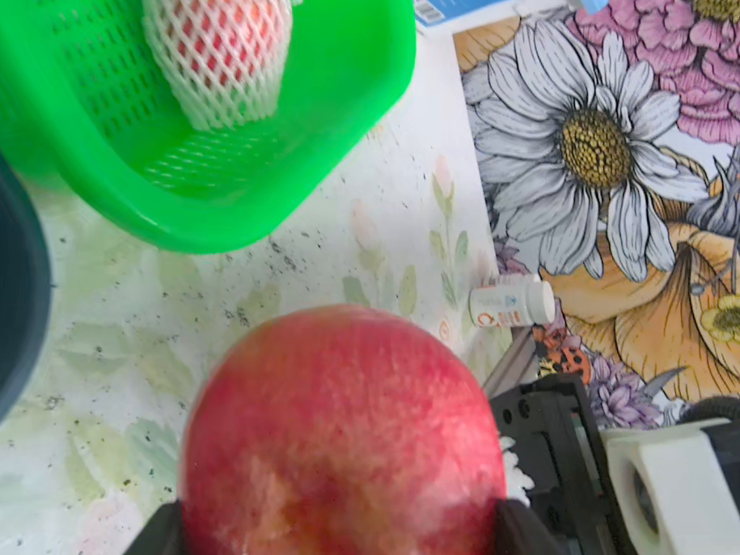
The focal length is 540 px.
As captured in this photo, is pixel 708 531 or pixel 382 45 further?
pixel 382 45

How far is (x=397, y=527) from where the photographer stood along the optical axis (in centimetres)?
8.3

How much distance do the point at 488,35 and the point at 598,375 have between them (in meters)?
0.47

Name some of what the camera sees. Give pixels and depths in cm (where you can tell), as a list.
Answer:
- foam net (217, 19)
- bare red apple (339, 497): 8.3 cm

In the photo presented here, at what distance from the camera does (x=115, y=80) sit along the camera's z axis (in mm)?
254

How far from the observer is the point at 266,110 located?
276 millimetres

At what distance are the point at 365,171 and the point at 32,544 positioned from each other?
324 mm

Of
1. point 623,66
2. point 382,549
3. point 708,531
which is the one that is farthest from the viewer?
point 623,66

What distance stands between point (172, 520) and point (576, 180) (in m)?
0.72

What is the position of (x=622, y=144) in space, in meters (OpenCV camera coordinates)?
(0.316, -0.159, 0.688)

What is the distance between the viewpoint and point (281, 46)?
10.53 inches

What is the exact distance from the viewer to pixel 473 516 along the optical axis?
8.9 centimetres

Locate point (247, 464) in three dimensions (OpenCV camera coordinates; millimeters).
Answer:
(-19, 26, 84)

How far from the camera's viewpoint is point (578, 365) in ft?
2.60

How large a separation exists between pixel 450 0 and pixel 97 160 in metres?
0.44

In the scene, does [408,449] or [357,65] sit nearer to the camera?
[408,449]

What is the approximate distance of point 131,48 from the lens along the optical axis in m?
0.26

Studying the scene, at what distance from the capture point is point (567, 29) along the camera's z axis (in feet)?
2.23
